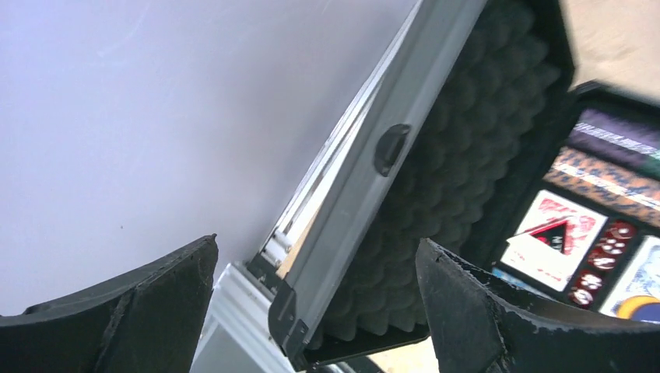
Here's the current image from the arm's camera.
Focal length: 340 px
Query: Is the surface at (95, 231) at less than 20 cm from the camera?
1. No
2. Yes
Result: 1. No
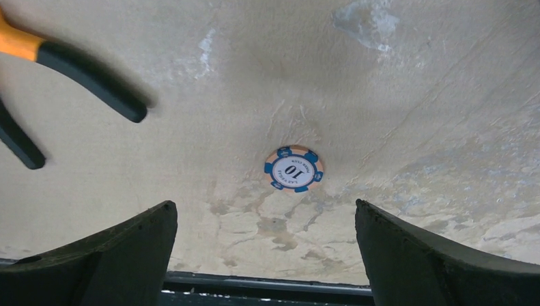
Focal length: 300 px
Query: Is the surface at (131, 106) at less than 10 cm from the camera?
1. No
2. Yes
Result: 1. No
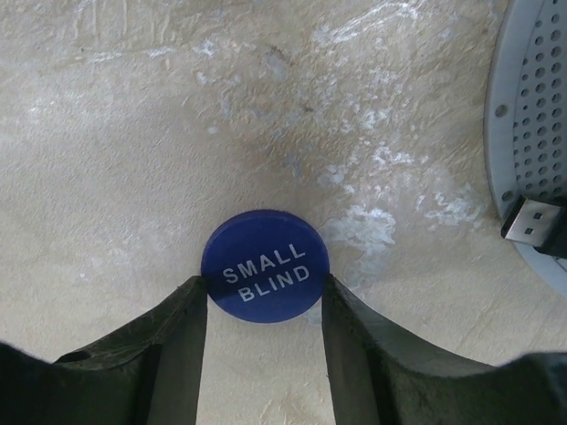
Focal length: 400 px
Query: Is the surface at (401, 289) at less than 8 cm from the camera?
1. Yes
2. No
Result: 2. No
